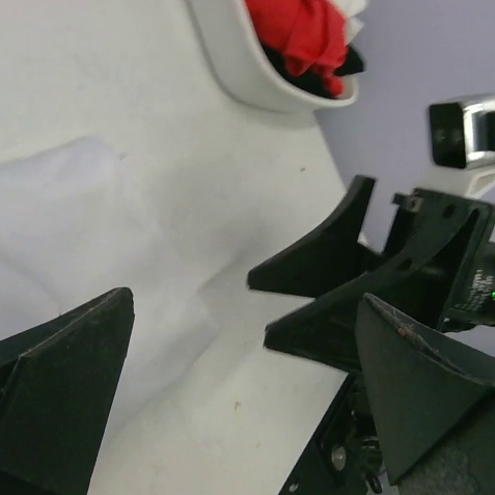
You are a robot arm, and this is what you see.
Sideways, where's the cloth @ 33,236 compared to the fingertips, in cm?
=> Measured left/right from the fingertips, the cloth @ 33,236 sits 15.6 cm to the left.
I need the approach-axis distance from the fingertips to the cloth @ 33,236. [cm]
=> Projected onto the approach axis, the distance from the fingertips to the cloth @ 33,236 comes to 11.0 cm.
